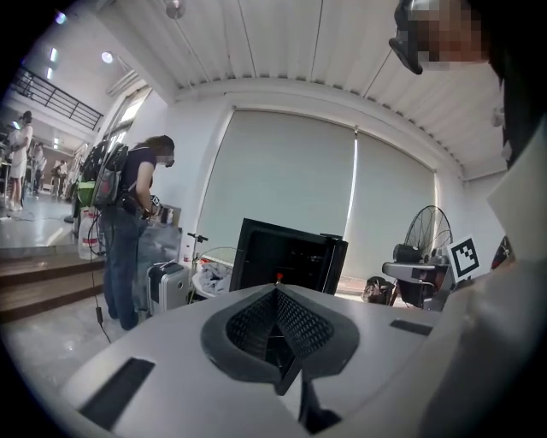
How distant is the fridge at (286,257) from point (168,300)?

Approximately 915 mm

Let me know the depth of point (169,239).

Approximately 1078 mm

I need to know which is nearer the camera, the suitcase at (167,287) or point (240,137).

The suitcase at (167,287)

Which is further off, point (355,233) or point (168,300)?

Point (355,233)

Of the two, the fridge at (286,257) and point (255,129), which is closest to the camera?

The fridge at (286,257)

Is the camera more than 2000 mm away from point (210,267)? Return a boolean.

False

